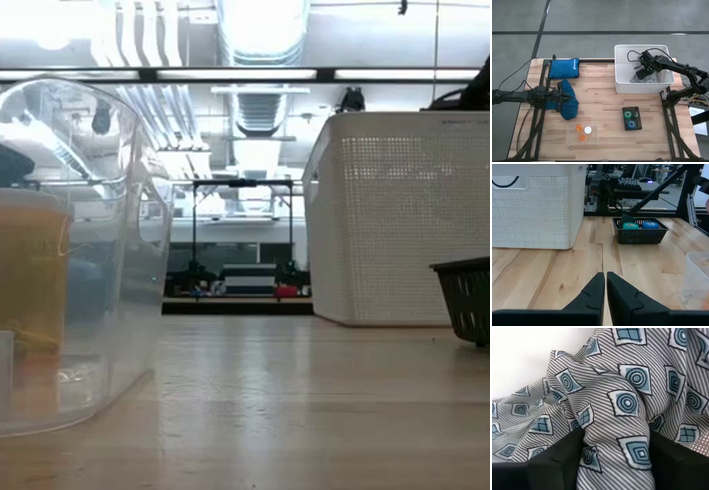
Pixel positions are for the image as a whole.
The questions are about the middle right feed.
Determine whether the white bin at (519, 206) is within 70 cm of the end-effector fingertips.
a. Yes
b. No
a
